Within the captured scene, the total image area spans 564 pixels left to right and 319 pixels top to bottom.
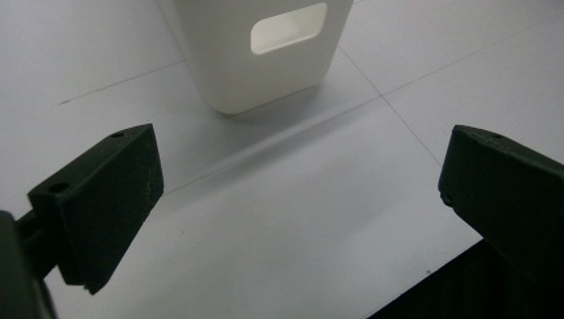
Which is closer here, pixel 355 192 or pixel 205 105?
pixel 355 192

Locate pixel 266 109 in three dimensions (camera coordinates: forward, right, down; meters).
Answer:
(0.194, -0.009, -0.033)

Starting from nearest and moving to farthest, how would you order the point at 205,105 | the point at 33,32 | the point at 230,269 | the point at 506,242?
1. the point at 506,242
2. the point at 230,269
3. the point at 205,105
4. the point at 33,32

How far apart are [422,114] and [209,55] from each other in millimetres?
147

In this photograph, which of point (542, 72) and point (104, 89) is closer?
point (104, 89)

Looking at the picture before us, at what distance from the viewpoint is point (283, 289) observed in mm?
143

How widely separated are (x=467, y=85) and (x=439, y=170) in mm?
81

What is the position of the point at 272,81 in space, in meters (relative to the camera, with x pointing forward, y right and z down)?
(0.168, -0.005, -0.045)

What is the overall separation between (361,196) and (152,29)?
199mm

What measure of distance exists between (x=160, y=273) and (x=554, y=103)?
11.26 inches

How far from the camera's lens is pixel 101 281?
0.07 metres

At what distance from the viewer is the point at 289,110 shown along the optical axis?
7.65 inches

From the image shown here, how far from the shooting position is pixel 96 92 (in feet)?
0.63

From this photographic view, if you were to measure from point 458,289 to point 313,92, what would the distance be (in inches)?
5.69

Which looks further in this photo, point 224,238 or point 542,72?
point 542,72

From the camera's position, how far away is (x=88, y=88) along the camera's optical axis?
194mm

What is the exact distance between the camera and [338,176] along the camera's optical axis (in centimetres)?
17.4

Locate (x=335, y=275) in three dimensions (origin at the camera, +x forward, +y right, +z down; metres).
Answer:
(0.148, 0.028, 0.060)

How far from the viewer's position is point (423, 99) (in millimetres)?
205

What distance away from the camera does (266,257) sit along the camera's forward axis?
0.15 metres

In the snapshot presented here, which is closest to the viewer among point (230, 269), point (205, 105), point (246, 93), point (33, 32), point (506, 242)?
point (506, 242)

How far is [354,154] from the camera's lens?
0.595ft

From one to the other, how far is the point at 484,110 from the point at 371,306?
15.9 cm
